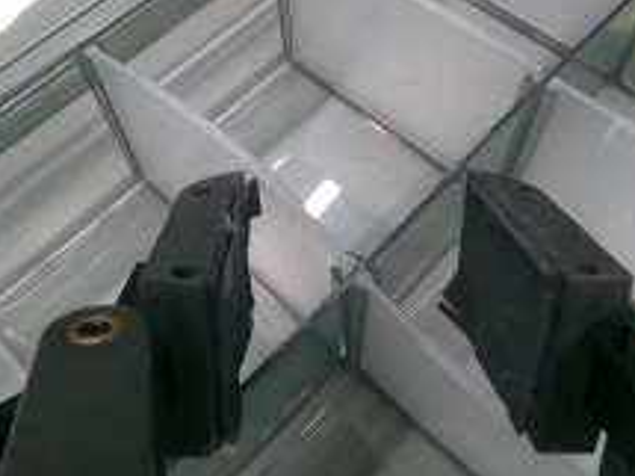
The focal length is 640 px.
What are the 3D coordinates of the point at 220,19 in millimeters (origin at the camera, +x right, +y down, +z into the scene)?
(-26, -58, 169)

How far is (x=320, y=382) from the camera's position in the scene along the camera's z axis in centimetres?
12.2

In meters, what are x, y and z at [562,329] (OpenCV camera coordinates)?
(0.025, 0.009, 0.064)

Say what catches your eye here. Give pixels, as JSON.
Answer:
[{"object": "white divider", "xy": [426, 385]}]

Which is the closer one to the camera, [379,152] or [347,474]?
[347,474]

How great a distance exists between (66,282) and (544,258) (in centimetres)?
10.5

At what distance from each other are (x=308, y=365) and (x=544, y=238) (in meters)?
0.04

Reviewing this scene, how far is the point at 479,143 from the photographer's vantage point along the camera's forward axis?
0.10 metres

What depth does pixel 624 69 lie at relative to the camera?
0.502ft

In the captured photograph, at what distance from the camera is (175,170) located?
129 mm

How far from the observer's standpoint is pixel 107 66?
0.11 m

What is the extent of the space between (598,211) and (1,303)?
12.2 centimetres

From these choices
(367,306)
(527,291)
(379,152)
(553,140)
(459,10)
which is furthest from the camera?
(459,10)

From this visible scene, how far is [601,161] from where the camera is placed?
0.11 metres

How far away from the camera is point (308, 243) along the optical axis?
0.10 meters

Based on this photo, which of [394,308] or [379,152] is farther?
[379,152]

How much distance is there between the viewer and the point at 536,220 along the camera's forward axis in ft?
0.24

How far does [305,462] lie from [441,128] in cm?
7.5
